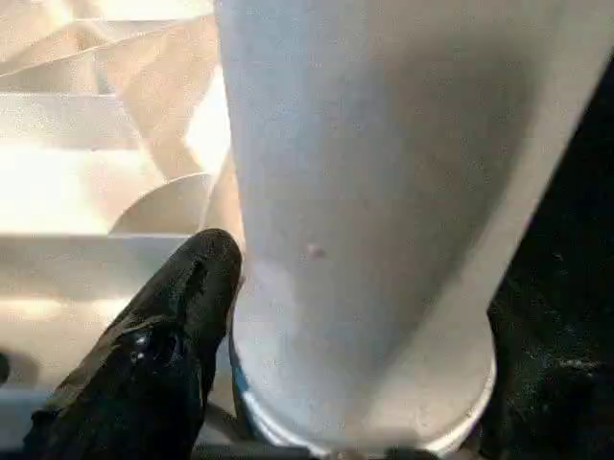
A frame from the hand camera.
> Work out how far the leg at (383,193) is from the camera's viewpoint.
approx. 4.5cm
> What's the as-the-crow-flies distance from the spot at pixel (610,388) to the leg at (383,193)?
approx. 4.5cm
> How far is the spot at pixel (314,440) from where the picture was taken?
approx. 7.2cm
